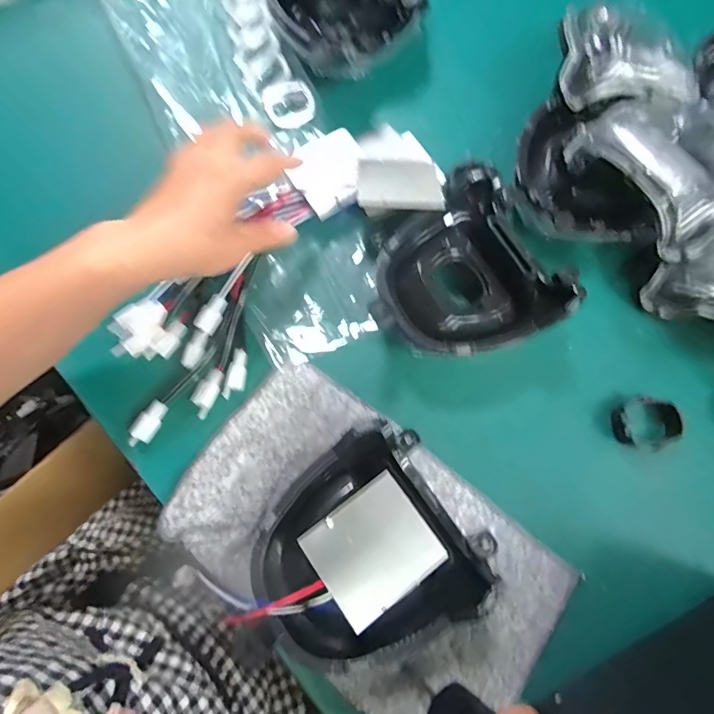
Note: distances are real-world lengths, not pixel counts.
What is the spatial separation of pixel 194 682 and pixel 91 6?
644mm

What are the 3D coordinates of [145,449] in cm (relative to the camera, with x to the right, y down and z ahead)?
(-15.8, 6.9, 32.1)

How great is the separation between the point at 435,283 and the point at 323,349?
103 millimetres

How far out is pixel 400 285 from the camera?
341 millimetres

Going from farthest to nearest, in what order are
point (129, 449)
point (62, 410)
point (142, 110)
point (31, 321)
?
1. point (62, 410)
2. point (142, 110)
3. point (129, 449)
4. point (31, 321)

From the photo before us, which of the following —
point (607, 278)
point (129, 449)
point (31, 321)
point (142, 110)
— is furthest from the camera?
point (142, 110)

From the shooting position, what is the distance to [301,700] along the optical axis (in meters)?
0.437

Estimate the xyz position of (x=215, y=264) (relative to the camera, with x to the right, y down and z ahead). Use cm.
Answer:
(-9.5, -6.2, 29.0)

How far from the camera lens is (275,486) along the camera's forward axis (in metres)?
0.305

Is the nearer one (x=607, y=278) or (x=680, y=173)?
(x=680, y=173)

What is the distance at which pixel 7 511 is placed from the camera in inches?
21.36

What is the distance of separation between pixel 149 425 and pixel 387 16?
1.356ft

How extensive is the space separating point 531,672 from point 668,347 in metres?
0.278

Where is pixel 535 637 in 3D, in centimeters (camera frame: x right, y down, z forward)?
(12.1, 19.0, 29.2)

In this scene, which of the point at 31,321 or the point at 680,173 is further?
the point at 680,173

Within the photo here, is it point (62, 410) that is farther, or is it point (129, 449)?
point (62, 410)

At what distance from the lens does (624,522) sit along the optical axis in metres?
0.318

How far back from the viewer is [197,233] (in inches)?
10.66

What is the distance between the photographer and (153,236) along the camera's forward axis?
0.261 meters

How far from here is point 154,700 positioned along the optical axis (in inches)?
10.98

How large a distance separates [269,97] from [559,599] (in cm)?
47.5

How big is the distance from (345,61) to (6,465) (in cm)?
81.1

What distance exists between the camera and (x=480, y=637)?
0.292 meters
